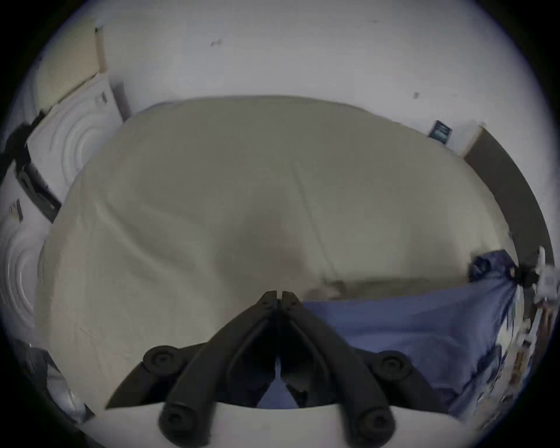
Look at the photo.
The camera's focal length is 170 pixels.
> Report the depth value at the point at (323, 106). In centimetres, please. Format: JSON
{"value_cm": 57.2}
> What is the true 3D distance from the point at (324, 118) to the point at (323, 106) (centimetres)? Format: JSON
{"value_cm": 16.5}
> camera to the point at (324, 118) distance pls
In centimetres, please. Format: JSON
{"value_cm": 48.4}
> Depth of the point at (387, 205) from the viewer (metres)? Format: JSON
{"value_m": 0.285}
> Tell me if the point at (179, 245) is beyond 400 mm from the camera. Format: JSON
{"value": false}
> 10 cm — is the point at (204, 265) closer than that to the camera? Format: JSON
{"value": false}
